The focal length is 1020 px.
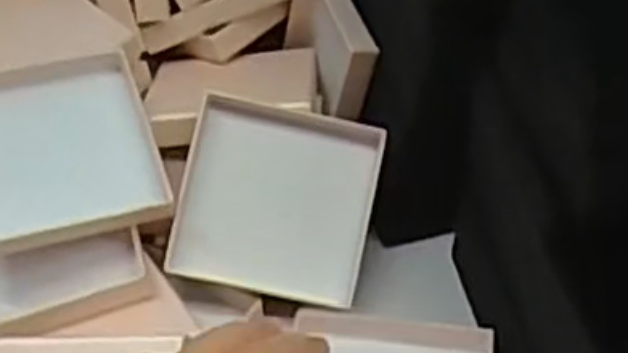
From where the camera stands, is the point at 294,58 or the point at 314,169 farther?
the point at 294,58

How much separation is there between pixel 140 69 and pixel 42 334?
0.135m

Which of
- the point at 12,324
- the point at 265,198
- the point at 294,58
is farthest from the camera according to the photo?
the point at 294,58

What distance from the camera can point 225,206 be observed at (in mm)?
414

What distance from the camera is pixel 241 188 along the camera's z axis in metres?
0.415

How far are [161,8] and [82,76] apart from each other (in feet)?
0.169

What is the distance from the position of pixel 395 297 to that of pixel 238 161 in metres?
0.086

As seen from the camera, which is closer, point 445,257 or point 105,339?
point 105,339

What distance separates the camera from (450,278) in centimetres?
42.7

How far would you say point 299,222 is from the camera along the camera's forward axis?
0.416 metres

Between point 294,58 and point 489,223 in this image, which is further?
point 294,58

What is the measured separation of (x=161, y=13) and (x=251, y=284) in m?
0.136

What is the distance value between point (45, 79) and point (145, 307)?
108mm

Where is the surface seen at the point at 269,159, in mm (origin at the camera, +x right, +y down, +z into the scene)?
(-18, -7, 417)

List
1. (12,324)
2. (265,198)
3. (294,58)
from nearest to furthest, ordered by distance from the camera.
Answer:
(12,324), (265,198), (294,58)

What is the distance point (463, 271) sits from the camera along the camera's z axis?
430mm

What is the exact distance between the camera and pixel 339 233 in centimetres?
41.6

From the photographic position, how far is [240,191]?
0.415m

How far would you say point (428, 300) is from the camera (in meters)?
0.419

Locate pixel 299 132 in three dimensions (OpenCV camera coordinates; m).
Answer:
(-0.006, -0.018, 0.418)

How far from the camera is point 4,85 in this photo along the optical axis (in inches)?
16.46

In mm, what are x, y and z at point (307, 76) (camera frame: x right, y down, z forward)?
(-3, -48, 484)

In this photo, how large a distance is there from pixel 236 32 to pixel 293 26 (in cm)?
3.2
